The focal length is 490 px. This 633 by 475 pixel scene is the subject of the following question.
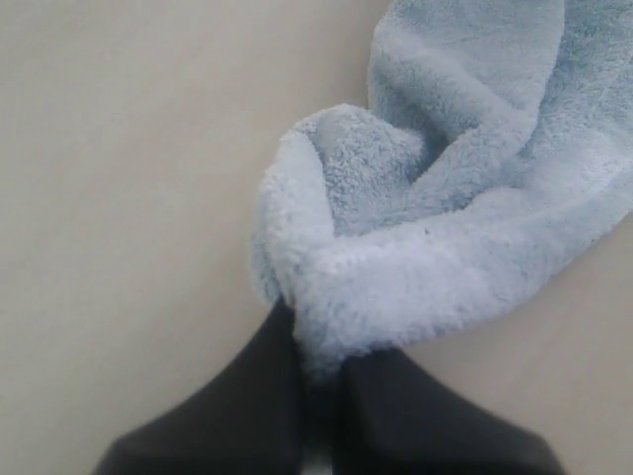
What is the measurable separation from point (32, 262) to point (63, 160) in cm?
6.5

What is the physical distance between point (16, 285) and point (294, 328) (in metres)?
0.260

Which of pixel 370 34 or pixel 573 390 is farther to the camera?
pixel 370 34

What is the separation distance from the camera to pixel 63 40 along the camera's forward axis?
1.072ft

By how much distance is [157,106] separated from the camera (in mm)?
313

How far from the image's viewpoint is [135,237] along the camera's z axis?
11.56 inches

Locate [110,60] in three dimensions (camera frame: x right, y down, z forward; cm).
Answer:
(-13.4, -10.1, 32.2)

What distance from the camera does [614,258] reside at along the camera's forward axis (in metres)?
0.287

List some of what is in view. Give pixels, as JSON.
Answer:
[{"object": "towel", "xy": [415, 209]}]

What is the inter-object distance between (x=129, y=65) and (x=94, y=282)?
141mm

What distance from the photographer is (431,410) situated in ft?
0.211

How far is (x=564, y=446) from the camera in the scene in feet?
0.875

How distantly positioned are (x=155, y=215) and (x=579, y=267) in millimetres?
253

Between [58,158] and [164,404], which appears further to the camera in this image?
[58,158]

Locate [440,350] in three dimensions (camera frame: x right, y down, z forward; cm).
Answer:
(7.2, 7.7, 27.9)

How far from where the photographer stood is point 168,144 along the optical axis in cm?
30.7

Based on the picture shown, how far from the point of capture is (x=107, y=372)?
277 millimetres
